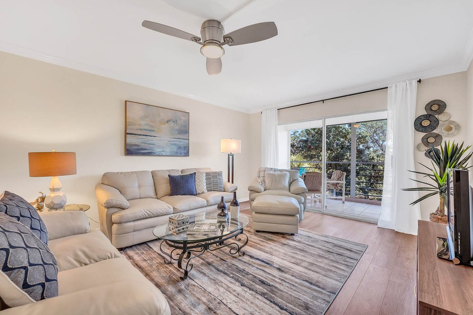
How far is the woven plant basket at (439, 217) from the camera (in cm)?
263.8
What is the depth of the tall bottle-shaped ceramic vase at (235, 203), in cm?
260.5
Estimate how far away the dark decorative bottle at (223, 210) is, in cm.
250.6
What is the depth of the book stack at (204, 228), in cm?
217.2
